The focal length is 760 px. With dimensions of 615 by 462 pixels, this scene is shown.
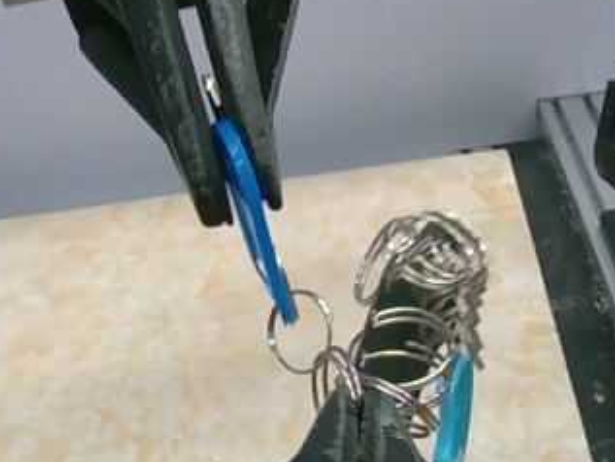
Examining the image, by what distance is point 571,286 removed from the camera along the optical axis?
1.761 ft

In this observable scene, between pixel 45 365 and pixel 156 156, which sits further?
pixel 156 156

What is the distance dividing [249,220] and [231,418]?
361mm

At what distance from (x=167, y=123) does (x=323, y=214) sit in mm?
525

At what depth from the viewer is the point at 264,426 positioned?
46.6cm

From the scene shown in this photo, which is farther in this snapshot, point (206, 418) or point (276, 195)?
point (206, 418)

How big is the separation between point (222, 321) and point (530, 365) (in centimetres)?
22.8

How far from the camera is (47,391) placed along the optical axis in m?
0.539

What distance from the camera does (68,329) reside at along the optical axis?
598 mm

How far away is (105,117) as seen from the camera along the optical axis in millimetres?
796

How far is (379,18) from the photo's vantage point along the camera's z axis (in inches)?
28.35

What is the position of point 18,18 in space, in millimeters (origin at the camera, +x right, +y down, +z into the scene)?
(-268, -196, 748)

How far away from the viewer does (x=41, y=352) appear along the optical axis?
57.8 cm

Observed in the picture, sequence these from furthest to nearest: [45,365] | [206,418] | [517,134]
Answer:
1. [517,134]
2. [45,365]
3. [206,418]

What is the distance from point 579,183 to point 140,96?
520 mm

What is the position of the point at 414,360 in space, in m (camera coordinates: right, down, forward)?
(0.027, 0.033, 0.188)

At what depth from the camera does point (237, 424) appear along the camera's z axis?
0.473 meters

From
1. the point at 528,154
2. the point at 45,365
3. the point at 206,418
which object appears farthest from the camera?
the point at 528,154

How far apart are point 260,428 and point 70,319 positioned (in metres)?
0.219

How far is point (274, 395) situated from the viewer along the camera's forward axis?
0.488 metres

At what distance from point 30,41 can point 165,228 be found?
9.07 inches

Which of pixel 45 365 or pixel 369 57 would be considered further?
pixel 369 57

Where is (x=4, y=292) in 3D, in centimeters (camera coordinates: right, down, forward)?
(-25.8, 5.3, 66.3)
